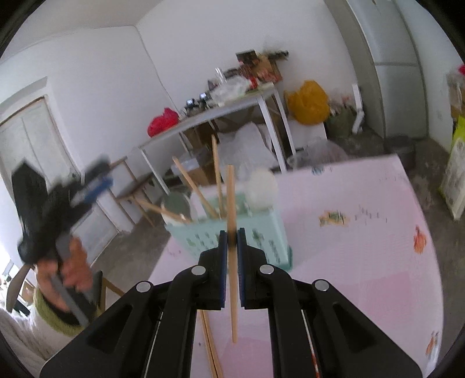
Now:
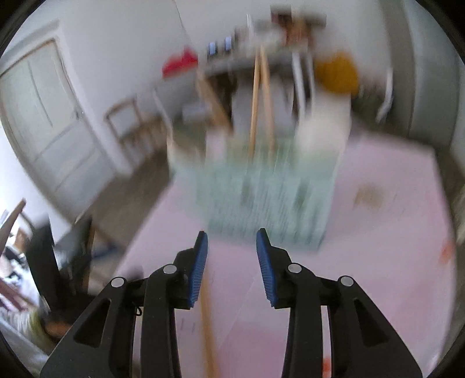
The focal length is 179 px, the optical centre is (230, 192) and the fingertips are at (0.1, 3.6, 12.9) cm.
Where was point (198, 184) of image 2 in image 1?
[188, 235]
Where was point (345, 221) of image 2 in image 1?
[312, 241]
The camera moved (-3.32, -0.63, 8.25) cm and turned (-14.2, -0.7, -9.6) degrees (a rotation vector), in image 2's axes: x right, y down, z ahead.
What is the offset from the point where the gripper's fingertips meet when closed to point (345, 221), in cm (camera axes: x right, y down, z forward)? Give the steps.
Same point in image 1: (312, 241)
Lens distortion: too large to triangulate
Estimated depth ≈ 24.1 cm
Right of the camera ≈ 18.4 cm
Down from the camera ≈ 4.6 cm
Offset = (right, down, depth) - fingertips = (18.4, 4.6, 24.1) - (0.1, 3.6, 12.9) = (18.3, 1.0, 11.2) cm
If I closed now, would that point be between the fingertips? no
